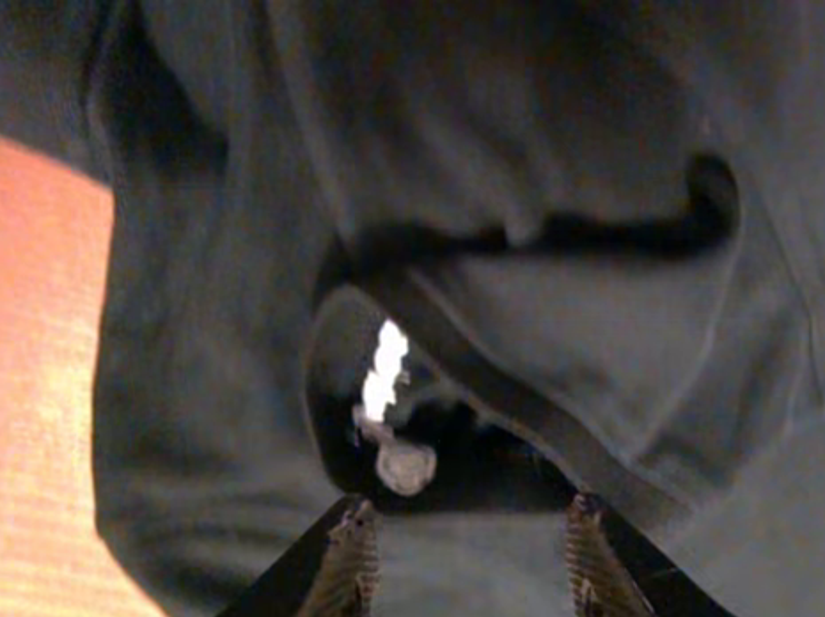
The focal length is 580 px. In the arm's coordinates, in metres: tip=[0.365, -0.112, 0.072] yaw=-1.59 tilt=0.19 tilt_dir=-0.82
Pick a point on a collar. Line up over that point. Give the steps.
Collar: pixel (504, 383)
Spot straight below the gripper: (435, 363)
Error right in the picture ≈ 0.020 m
Error up in the picture ≈ -0.011 m
Picture right, in the arm's axes = (cos(yaw), sin(yaw)) = (cos(-1.59), sin(-1.59)) = (-0.019, -1.000)
Picture up, in the arm's axes = (-sin(yaw), cos(yaw)) = (1.000, -0.019)
Move = error right × picture right + error up × picture up = 0.020 × (-0.019, -1.000) + (-0.011) × (1.000, -0.019) = (-0.011, -0.020) m
Goal = tip + move = (0.365, -0.112) + (-0.011, -0.020) = (0.354, -0.132) m
Distance to move = √((-0.011)² + (-0.020)²) = 0.023 m
Lined up before moving (within 0.02 m)? 0.023 ≥ 0.02, so no
